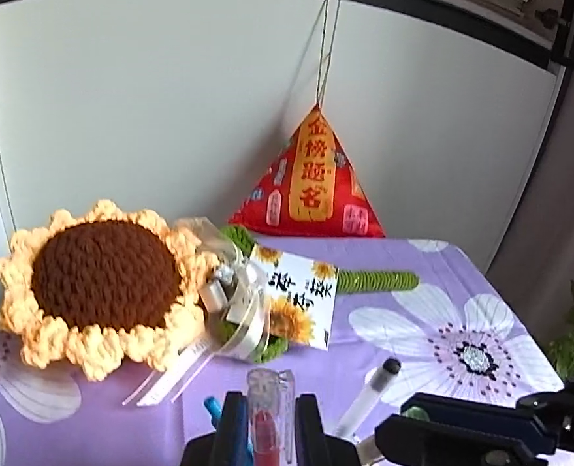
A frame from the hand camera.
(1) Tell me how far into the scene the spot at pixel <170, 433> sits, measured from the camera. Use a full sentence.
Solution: In this image, the depth of the spot at pixel <170, 433> is roughly 10.1 inches.
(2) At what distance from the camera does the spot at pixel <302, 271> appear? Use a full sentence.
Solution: In camera coordinates, the spot at pixel <302, 271> has a depth of 15.6 inches.
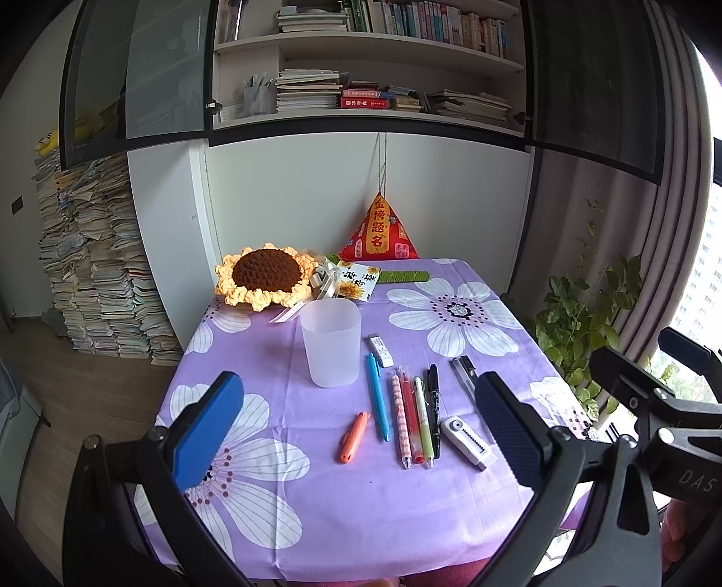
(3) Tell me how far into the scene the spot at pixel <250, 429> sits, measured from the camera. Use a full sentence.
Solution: In this image, the depth of the spot at pixel <250, 429> is roughly 11.1 inches.
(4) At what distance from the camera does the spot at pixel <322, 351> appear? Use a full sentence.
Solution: In camera coordinates, the spot at pixel <322, 351> has a depth of 12.1 inches.
